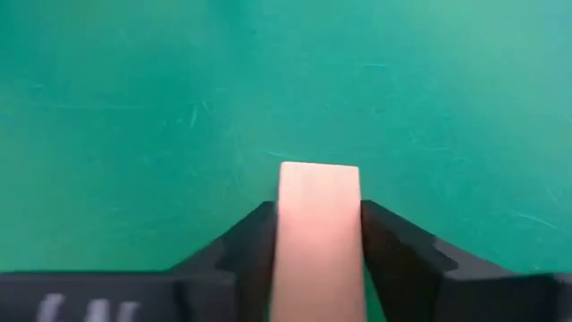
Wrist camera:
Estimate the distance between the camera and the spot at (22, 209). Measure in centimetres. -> 11.9
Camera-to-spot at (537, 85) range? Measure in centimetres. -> 15.1
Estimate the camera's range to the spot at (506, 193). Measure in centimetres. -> 12.6
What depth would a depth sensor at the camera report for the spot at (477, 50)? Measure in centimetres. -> 16.1
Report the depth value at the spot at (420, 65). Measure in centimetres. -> 15.5
